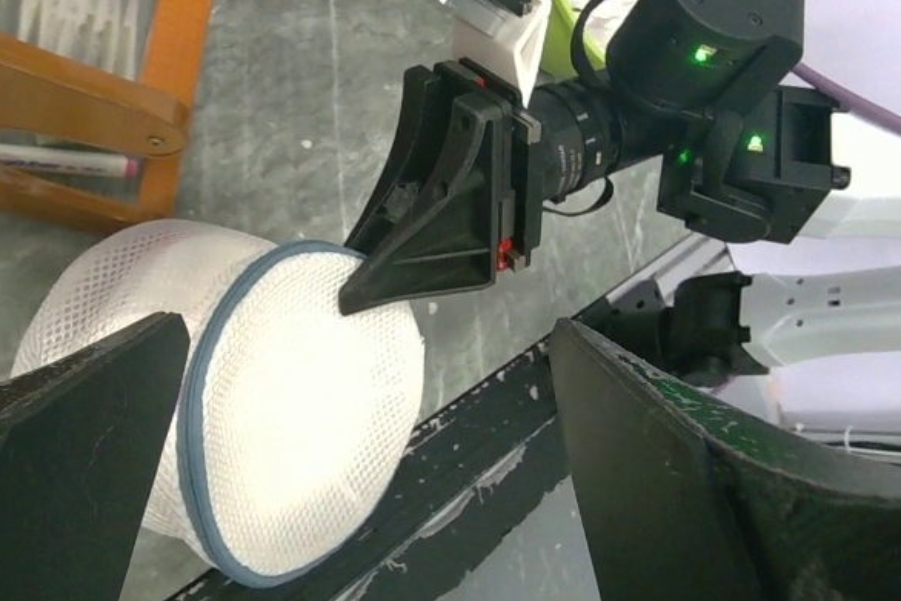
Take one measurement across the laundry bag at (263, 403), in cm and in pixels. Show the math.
True span ≈ 18.9 cm
Edges: (99, 243), (372, 508)
Span in the image = √((372 - 99)² + (508 - 243)²) = 380 px
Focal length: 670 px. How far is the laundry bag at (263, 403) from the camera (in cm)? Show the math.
Distance from the camera = focal length · true span / span in the image = 670 · 18.9 / 380 = 33.3 cm
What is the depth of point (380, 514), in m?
0.460
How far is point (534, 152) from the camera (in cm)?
30.0
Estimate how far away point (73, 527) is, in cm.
9.7
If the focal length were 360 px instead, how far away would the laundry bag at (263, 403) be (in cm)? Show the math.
Distance from the camera = focal length · true span / span in the image = 360 · 18.9 / 380 = 17.9 cm
